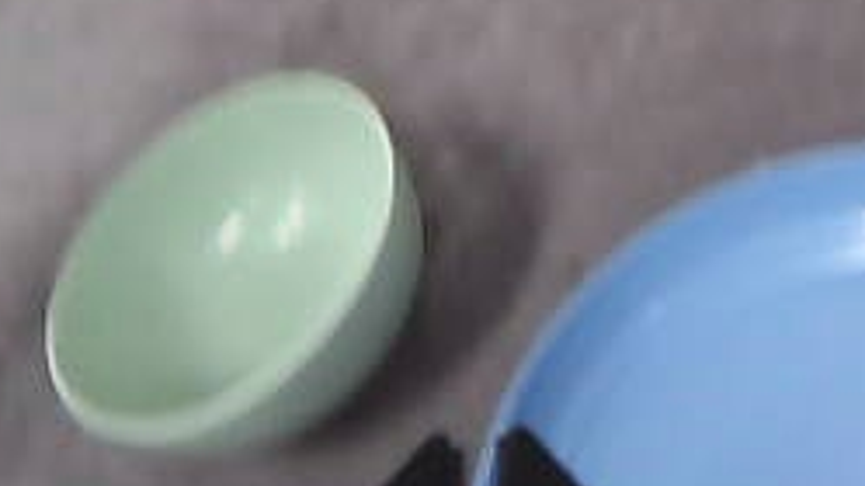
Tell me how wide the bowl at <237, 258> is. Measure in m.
0.133 metres.

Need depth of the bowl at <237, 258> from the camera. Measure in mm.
564 millimetres.

